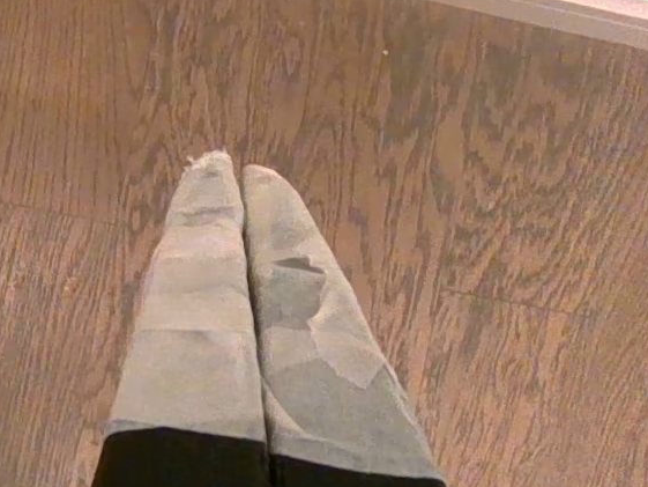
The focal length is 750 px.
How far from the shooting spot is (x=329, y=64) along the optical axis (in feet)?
1.99

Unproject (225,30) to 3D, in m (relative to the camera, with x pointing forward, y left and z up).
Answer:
(0.583, 0.079, 0.169)

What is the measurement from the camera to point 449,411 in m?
0.65

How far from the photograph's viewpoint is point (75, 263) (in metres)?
0.56

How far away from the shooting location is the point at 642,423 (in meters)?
0.69

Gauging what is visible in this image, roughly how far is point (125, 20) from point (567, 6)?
1.128 feet

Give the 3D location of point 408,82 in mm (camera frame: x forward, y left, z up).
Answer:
(622, -64, 130)

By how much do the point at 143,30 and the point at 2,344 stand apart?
10.71 inches

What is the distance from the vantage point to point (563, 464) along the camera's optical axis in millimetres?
676

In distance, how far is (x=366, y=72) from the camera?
61.3 centimetres

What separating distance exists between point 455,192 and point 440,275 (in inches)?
2.71

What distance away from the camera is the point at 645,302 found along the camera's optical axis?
686 mm

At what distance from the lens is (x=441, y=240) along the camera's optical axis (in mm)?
638

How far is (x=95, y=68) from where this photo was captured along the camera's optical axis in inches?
21.98

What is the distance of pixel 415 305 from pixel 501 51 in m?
0.22

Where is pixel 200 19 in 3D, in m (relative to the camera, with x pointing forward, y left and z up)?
(0.577, 0.098, 0.178)

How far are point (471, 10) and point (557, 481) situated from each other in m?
0.40

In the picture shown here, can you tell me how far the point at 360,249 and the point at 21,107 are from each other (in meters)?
0.29
